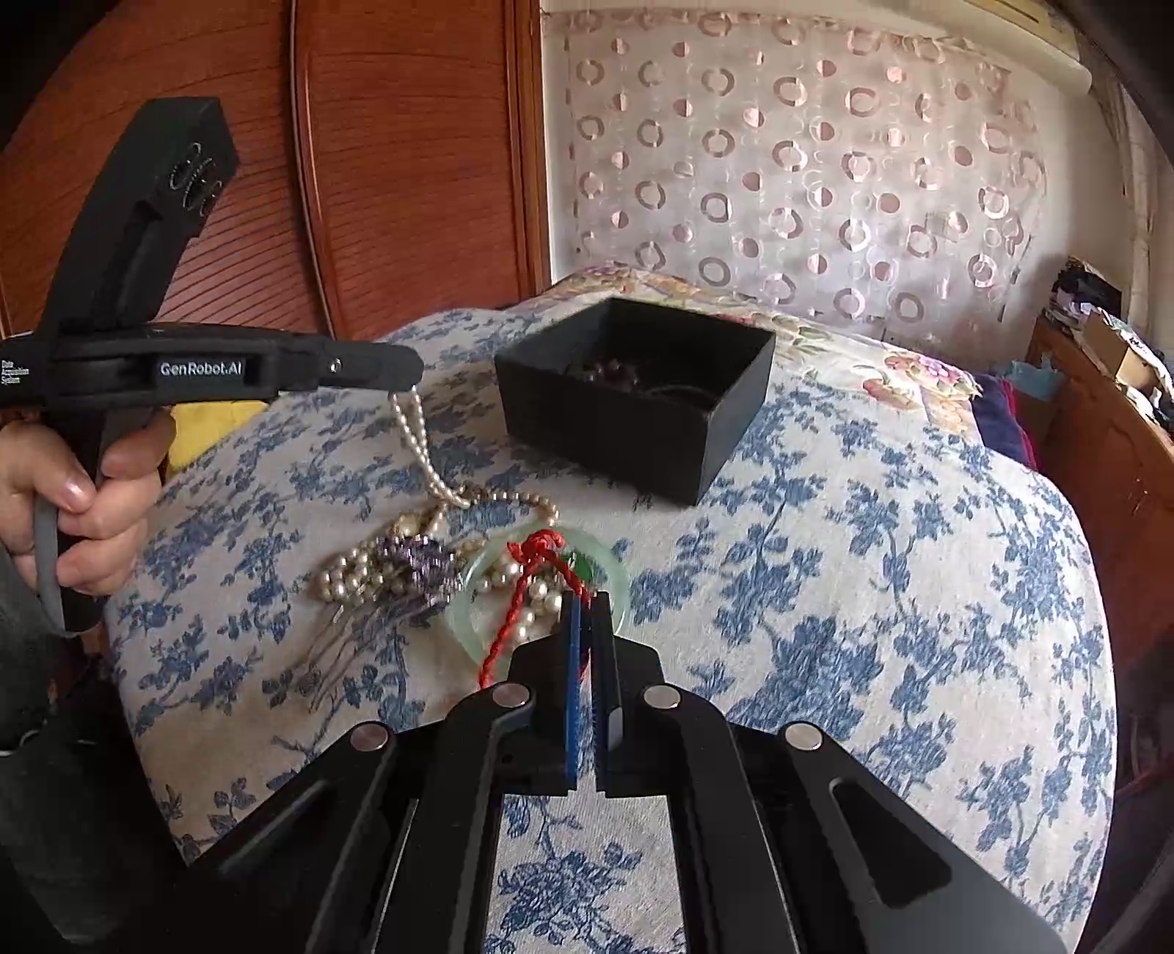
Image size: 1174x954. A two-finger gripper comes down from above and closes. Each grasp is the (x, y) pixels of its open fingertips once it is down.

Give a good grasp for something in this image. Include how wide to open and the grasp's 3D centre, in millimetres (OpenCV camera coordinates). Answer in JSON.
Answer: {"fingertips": [[501, 590], [578, 628]], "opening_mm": 35, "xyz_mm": [-17, 42, 164]}

